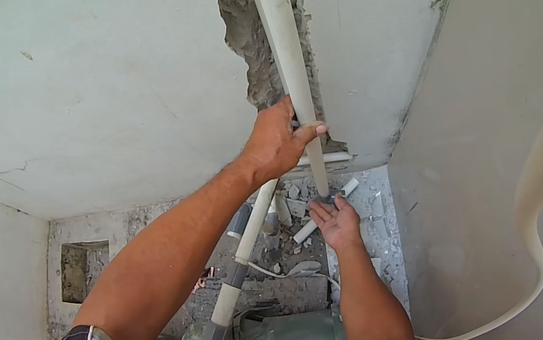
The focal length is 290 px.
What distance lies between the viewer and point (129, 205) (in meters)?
0.885

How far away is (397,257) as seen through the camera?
0.669 metres

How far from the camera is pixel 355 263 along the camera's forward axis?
48.9cm

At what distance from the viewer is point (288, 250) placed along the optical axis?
751 mm

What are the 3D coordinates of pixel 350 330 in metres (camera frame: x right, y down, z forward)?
(0.118, 0.240, 0.378)

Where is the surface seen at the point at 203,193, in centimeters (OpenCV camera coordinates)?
(-7.4, 2.5, 31.0)

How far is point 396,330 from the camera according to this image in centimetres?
33.0

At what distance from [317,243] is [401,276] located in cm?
23.9

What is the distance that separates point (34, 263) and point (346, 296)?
1.188 m

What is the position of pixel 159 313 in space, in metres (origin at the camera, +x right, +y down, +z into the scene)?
(-0.109, 0.134, 0.238)

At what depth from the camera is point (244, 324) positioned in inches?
18.98

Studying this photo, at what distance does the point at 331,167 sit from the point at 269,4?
0.563m

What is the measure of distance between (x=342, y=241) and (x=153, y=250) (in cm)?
39.5

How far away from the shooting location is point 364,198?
743 millimetres

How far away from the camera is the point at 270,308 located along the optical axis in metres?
0.605

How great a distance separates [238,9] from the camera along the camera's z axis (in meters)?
0.328

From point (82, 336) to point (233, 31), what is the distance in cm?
38.4
